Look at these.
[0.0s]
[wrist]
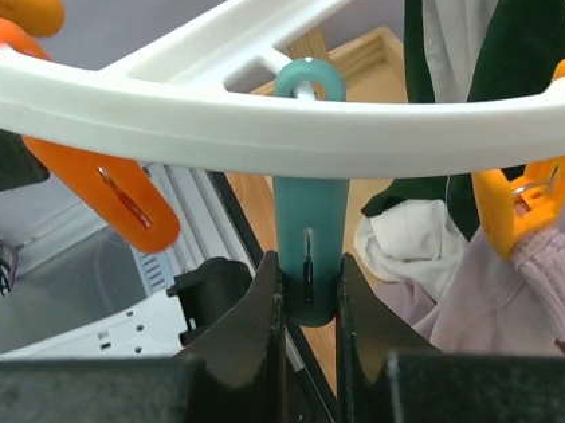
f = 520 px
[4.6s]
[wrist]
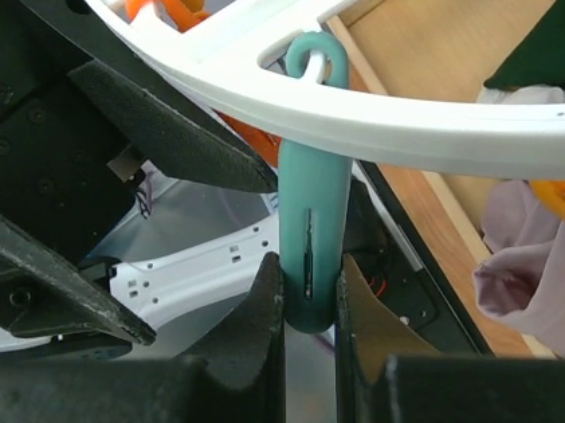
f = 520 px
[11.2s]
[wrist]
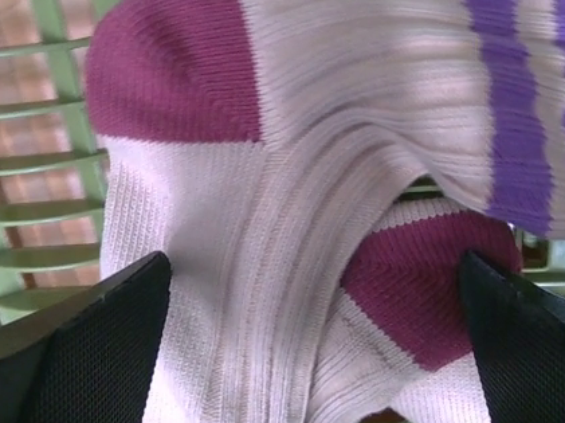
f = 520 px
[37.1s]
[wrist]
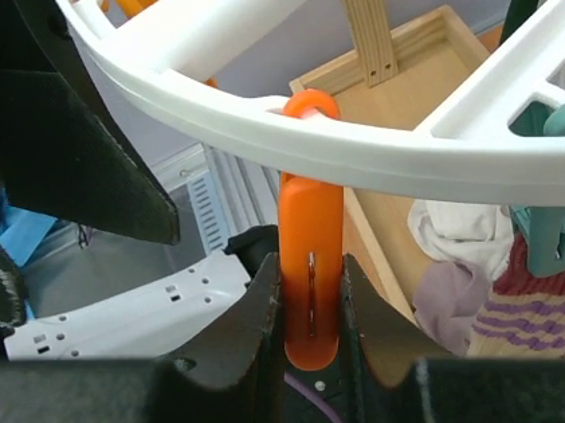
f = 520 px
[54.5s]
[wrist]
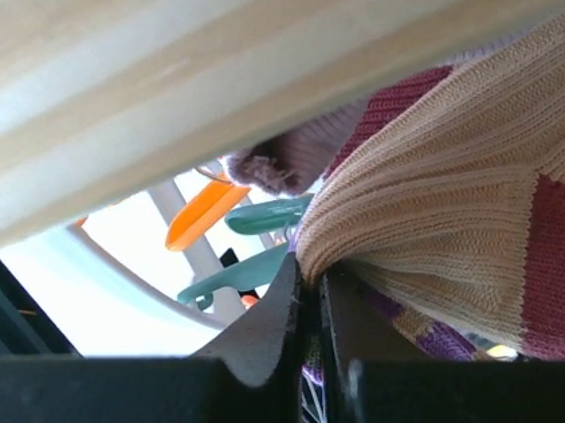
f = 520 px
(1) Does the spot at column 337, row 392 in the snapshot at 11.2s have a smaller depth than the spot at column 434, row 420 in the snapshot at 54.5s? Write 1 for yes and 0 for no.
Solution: 0
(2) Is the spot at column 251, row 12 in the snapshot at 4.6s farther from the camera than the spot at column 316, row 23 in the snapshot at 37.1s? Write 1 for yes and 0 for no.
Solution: 0
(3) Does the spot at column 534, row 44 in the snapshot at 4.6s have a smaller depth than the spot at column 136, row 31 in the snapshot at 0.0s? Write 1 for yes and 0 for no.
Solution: 1
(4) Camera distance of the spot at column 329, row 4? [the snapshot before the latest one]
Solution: 62cm
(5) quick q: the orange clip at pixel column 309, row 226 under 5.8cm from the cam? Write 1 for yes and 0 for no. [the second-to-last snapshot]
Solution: 0
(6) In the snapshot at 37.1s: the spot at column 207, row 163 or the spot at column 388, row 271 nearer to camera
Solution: the spot at column 388, row 271
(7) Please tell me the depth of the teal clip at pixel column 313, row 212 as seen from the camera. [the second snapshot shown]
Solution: 12cm
